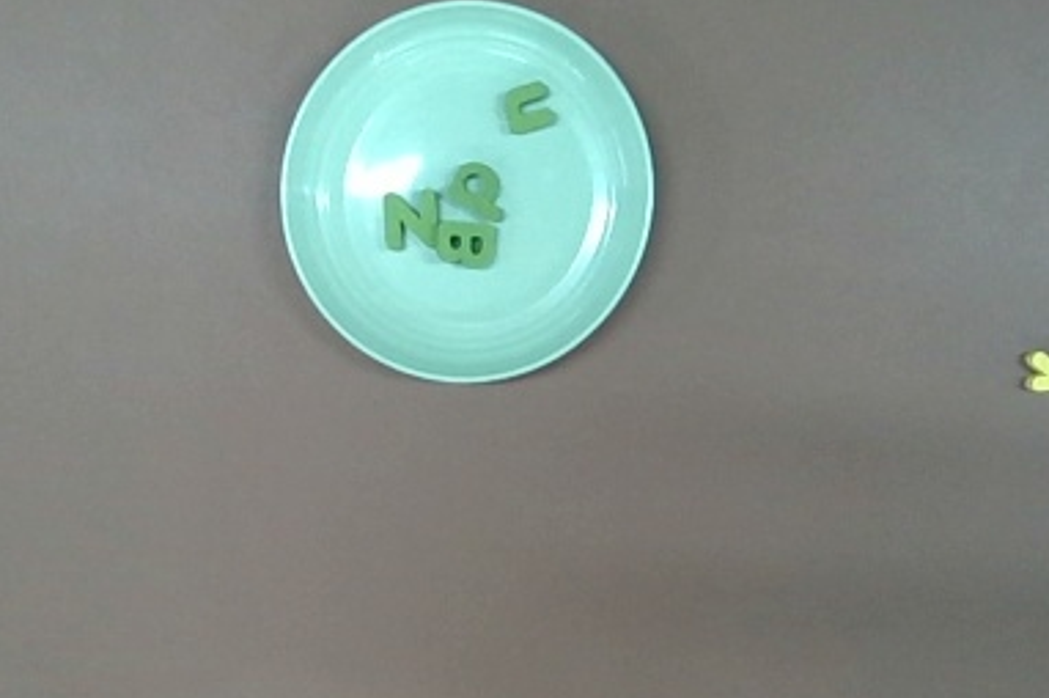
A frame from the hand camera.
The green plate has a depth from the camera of 59.6 centimeters.
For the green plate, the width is 20.0 centimeters.
